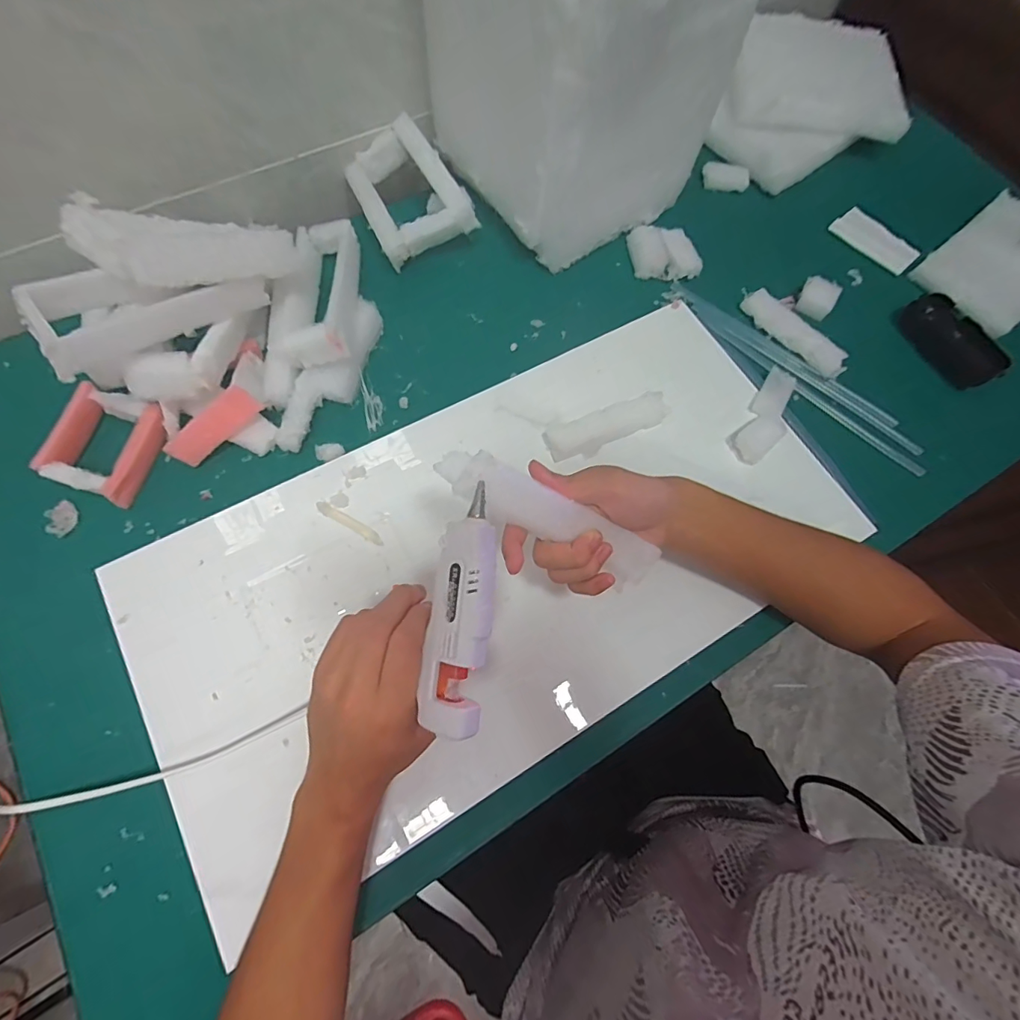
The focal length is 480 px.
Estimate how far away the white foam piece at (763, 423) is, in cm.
46.1
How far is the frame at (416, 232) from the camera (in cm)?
50.0
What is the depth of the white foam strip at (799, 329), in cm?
49.9
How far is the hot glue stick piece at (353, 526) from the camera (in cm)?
40.5
